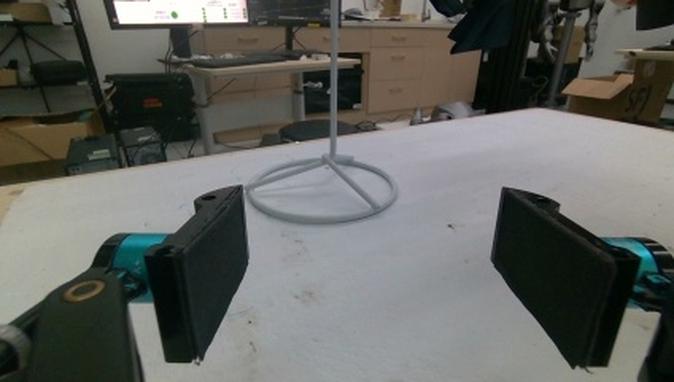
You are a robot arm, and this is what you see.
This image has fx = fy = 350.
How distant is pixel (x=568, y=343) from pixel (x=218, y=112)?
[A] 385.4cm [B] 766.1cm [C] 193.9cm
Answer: [C]
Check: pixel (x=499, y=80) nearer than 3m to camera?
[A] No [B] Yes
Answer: [B]
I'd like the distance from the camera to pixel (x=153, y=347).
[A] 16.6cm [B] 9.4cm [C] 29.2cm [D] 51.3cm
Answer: [A]
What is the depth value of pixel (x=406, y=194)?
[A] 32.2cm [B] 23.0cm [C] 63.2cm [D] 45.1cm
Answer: [A]
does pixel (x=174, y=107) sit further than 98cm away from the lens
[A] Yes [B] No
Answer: [A]
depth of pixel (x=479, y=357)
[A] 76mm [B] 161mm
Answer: [B]
